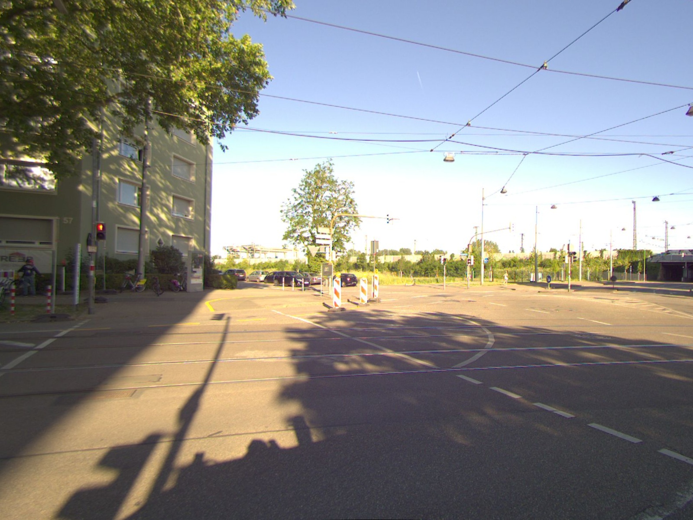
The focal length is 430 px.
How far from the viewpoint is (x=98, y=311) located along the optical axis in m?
14.7

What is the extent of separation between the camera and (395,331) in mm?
10186

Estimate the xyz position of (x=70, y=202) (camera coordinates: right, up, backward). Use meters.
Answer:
(-15.06, 3.04, -24.58)

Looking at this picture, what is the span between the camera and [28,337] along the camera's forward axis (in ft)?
30.3

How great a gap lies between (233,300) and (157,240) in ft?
51.7

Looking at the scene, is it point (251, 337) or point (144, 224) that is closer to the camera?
point (251, 337)

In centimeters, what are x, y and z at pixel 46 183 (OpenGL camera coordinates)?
(-1853, 458, -2797)

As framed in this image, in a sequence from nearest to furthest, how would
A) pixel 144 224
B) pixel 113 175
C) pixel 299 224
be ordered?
pixel 113 175 < pixel 144 224 < pixel 299 224

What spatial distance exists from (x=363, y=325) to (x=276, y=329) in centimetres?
228

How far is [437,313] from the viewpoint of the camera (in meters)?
13.8

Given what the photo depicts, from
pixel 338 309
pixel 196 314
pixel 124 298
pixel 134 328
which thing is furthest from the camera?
pixel 124 298

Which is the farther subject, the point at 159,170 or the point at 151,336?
the point at 159,170

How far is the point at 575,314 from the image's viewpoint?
540 inches

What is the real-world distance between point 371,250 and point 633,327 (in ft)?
39.5

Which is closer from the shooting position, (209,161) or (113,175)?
(113,175)

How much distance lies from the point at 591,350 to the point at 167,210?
30.8 m

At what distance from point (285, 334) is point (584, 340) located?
6.58 m

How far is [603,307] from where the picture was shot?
16270 mm

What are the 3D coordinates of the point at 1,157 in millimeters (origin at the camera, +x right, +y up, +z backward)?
(-17981, 5138, -23770)

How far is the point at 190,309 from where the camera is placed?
15861mm

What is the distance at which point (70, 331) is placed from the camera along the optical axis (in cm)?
1003

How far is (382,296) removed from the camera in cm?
2320

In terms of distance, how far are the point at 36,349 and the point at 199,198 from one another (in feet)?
99.7
